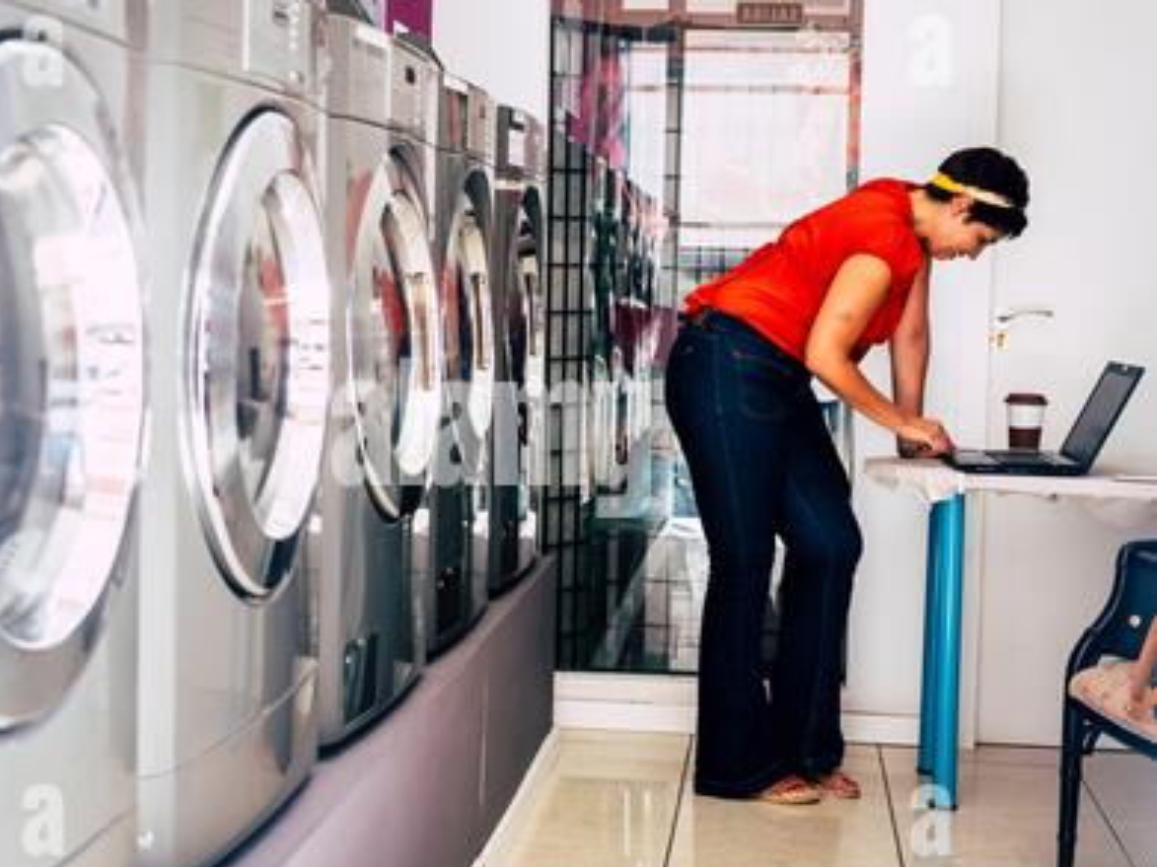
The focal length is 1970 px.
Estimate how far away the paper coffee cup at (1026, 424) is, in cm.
421.1
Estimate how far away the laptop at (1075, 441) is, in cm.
390.0
